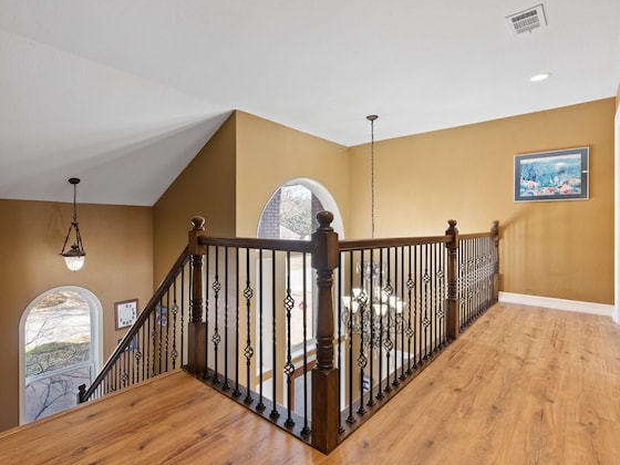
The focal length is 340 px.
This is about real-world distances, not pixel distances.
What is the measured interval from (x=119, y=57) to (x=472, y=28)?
2.76 meters

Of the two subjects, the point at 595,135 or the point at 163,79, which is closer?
the point at 163,79

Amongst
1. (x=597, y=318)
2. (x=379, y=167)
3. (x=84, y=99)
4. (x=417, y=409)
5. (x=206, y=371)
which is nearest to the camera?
(x=417, y=409)

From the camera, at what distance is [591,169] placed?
13.0 ft

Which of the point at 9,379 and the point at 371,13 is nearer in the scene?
the point at 371,13

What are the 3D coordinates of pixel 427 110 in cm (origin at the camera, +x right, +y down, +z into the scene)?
(141, -148, 416)

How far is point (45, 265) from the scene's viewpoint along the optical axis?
433 centimetres

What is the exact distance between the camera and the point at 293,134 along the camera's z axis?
473 centimetres

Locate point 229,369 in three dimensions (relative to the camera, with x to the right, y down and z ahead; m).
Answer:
(-0.99, 1.67, 4.06)

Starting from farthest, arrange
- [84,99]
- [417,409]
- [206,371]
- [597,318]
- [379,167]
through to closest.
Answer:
[379,167], [597,318], [84,99], [206,371], [417,409]

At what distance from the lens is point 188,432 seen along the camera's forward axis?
160cm

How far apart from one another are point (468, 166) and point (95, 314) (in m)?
5.75

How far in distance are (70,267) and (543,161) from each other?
19.5 ft

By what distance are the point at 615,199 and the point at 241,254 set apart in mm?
4029

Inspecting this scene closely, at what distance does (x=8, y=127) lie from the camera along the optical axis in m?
2.93

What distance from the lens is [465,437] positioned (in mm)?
1645

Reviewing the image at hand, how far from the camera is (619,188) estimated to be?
347 cm

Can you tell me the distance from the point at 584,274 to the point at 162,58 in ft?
16.1

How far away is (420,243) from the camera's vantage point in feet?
7.73

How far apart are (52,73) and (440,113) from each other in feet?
13.3

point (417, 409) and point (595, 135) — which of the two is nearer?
point (417, 409)

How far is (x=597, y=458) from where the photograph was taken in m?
1.52

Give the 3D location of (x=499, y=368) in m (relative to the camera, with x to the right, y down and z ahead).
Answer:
(1.33, 0.96, 2.45)
